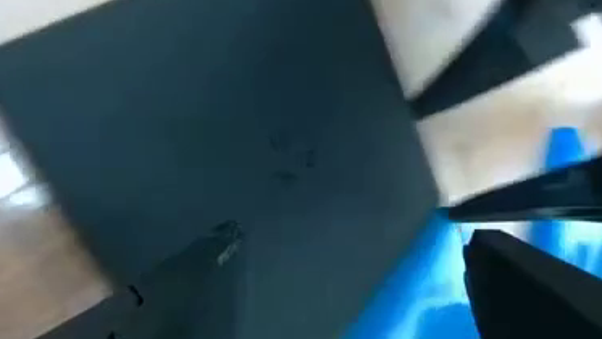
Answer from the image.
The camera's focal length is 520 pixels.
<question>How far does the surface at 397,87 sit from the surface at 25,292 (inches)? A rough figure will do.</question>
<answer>6 inches.</answer>
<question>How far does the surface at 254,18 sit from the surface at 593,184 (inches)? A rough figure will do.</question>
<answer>5 inches.</answer>
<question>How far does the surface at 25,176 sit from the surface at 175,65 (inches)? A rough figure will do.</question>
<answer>2 inches.</answer>
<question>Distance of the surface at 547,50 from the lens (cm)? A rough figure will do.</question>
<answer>20 centimetres.</answer>
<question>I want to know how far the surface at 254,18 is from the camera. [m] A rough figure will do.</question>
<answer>0.17 metres.</answer>
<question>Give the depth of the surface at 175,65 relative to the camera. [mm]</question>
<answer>153 millimetres.</answer>
